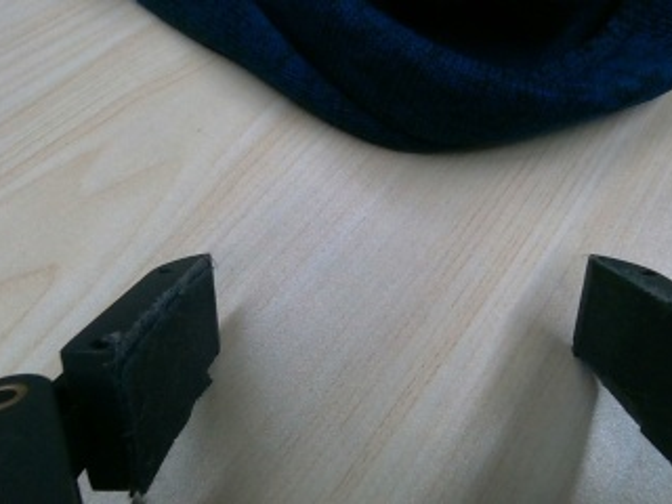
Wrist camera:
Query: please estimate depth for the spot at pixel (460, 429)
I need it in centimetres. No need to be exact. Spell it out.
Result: Ten centimetres
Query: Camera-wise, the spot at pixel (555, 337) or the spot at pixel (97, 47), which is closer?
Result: The spot at pixel (555, 337)
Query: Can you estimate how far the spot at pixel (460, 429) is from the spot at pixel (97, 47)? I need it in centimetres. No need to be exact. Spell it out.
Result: Sixteen centimetres
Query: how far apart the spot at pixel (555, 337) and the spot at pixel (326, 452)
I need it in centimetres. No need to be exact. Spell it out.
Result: Six centimetres
